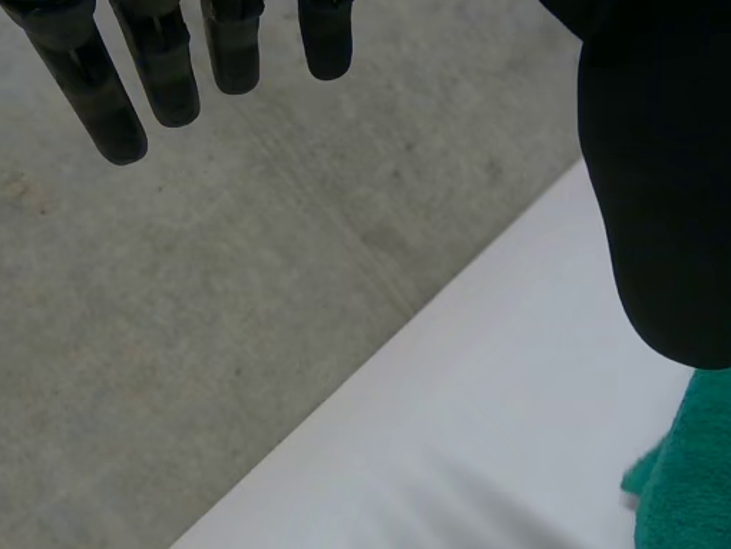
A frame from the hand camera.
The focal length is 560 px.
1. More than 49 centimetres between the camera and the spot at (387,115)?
yes
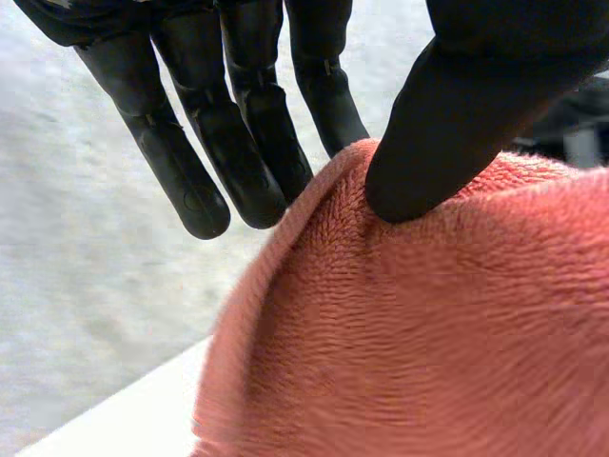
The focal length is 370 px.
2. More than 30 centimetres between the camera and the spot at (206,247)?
yes
